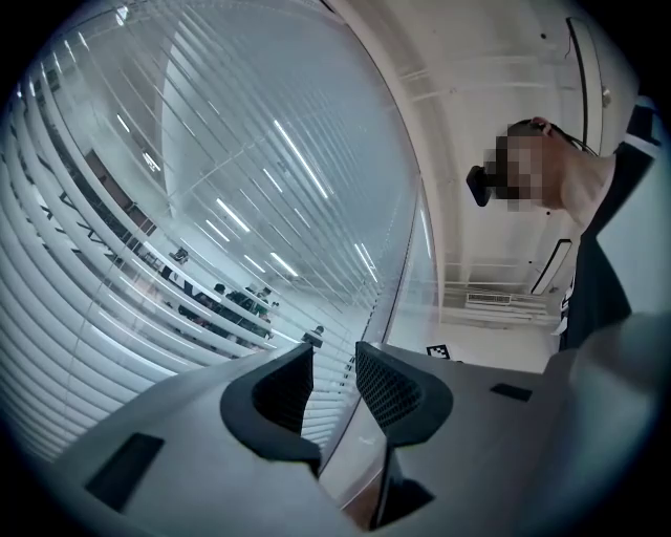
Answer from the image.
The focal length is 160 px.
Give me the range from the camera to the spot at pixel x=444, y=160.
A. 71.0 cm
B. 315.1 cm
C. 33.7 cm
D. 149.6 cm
D. 149.6 cm
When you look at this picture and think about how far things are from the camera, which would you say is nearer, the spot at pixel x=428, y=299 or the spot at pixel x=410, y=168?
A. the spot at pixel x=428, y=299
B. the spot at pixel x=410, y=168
B. the spot at pixel x=410, y=168
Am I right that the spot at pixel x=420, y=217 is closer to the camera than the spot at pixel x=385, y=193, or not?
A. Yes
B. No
B. No
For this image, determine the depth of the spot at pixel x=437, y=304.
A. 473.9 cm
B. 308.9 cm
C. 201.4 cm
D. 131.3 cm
C. 201.4 cm
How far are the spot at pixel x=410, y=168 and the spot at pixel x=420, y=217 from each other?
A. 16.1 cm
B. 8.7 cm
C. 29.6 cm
C. 29.6 cm
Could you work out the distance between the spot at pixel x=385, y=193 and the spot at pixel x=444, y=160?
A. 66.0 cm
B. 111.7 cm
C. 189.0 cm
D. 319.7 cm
C. 189.0 cm
